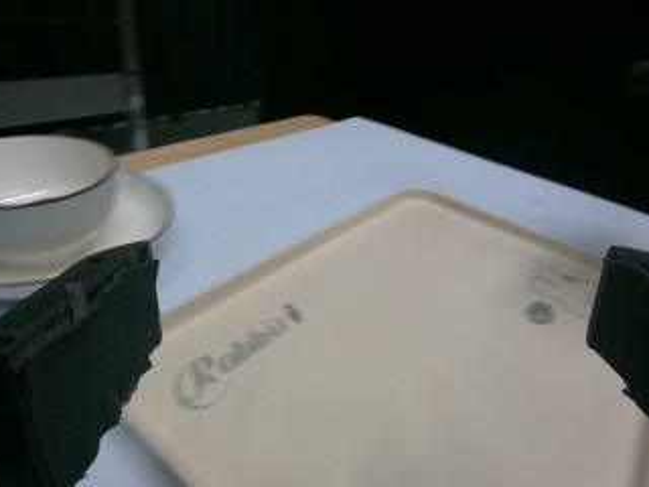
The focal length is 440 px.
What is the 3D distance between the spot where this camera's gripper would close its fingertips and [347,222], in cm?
29.6

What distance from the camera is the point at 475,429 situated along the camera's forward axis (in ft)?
0.792

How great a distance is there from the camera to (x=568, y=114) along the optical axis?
84.2 cm

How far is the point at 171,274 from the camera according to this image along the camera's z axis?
329 millimetres

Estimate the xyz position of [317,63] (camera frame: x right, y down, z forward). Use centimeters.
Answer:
(-2.5, -64.4, 157.9)

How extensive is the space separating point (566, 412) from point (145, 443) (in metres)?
0.235

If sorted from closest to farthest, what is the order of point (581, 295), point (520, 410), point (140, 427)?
point (140, 427)
point (520, 410)
point (581, 295)

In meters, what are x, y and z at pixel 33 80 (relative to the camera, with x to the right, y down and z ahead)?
(-1.012, -0.569, 1.540)

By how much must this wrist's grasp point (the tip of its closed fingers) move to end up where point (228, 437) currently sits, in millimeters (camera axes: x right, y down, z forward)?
(-60, 89, 107)

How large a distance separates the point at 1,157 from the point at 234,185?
0.204 meters

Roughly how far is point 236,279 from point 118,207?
0.138 metres

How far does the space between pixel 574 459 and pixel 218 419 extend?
0.629ft

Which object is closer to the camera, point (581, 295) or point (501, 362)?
point (501, 362)

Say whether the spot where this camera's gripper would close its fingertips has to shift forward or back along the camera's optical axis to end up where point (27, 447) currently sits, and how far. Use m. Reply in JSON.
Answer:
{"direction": "back", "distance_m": 0.056}

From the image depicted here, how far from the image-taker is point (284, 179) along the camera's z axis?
50.0 cm

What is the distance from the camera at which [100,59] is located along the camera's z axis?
1.900m

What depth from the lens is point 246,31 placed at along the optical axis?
267.4cm

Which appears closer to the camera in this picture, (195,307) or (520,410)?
(520,410)

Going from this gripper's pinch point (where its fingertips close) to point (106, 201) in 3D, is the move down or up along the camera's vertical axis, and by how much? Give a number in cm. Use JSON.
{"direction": "up", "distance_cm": 3.6}

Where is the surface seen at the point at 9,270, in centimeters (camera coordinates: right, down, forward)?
(-20.7, 1.8, 29.1)

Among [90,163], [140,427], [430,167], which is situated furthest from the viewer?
[430,167]

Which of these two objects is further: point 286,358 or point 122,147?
point 122,147

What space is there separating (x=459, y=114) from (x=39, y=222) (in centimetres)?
100.5

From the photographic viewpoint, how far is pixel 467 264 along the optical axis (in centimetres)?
38.7

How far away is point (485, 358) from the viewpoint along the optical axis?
0.290 metres

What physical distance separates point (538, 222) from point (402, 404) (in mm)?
324

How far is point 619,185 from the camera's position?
78.1cm
